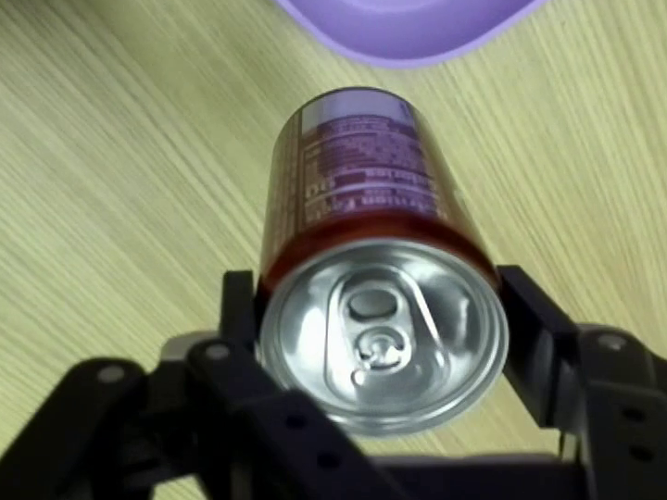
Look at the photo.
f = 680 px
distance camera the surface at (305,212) Close to 0.155 m.
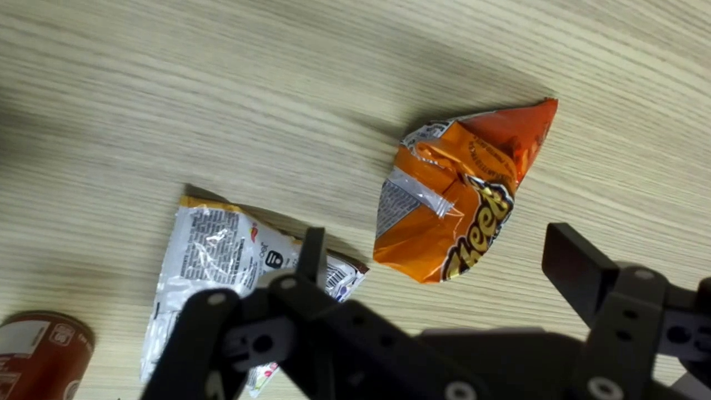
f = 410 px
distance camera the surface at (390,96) Close to 0.223 m.
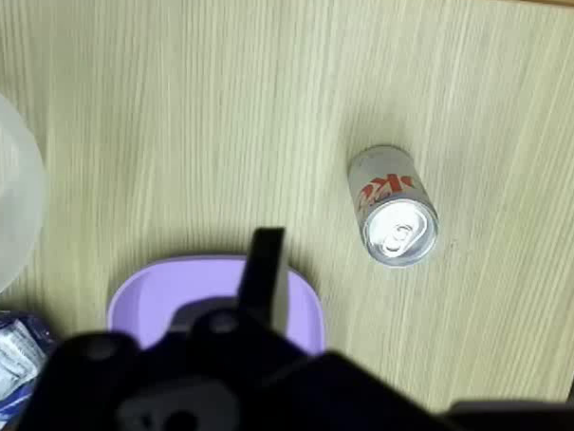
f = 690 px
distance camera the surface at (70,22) Close to 0.522 m.
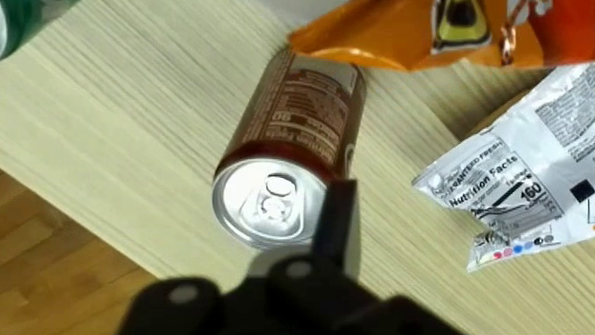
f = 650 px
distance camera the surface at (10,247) Close to 1.649 m.
